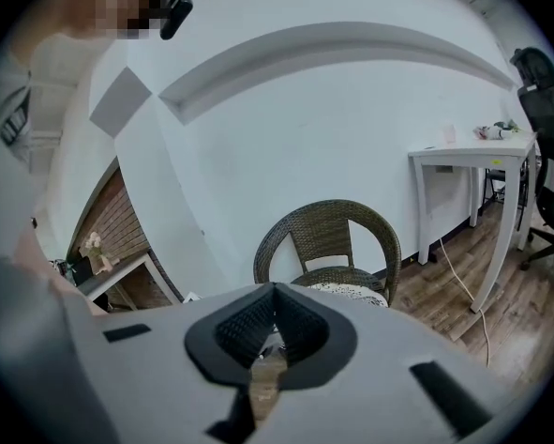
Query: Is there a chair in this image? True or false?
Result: True
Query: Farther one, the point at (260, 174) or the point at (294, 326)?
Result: The point at (260, 174)
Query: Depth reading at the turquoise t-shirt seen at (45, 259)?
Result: Not found
